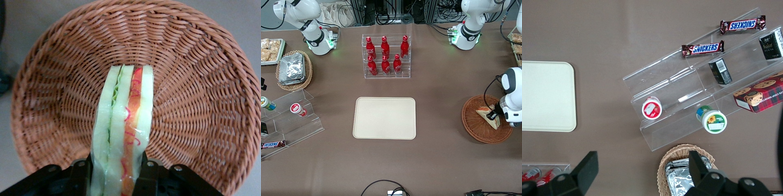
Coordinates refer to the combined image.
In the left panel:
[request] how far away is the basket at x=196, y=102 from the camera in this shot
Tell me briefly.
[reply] Depth: 214 millimetres.
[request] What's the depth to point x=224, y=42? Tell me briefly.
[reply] Approximately 161 millimetres.
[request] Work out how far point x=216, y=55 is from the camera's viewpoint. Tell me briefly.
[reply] Roughly 175 millimetres from the viewpoint.
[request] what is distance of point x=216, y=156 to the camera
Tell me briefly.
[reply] Close to 211 millimetres.
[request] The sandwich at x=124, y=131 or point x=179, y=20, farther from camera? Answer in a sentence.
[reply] That would be point x=179, y=20.
